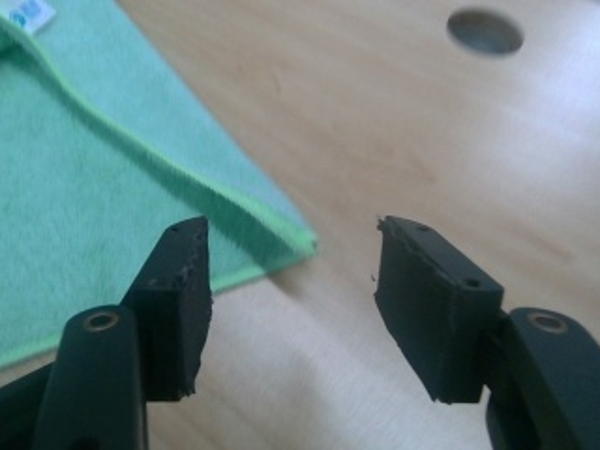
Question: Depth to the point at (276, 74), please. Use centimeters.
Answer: About 24.5 cm.

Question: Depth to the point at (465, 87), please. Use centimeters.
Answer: About 25.5 cm.

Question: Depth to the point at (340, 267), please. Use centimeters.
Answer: About 18.9 cm.

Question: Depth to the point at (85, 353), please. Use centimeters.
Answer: About 5.7 cm.

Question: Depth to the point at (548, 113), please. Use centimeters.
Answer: About 25.2 cm.

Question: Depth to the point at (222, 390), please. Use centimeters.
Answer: About 15.8 cm.

